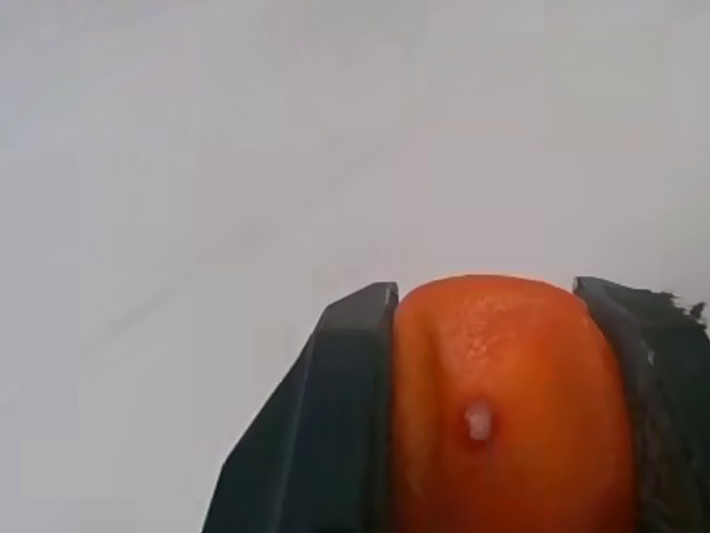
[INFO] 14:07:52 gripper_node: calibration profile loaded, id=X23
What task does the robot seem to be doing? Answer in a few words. Gripping a small orange item
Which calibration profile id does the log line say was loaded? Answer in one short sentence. The log says calibration profile X23 was loaded.
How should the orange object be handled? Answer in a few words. Gently, without squeezing too hard
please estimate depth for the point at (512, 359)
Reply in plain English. The point at (512, 359) sits about 77 mm away.
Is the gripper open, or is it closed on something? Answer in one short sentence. The gripper is closed on an orange object.
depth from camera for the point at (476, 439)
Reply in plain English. It's about 72 mm away.
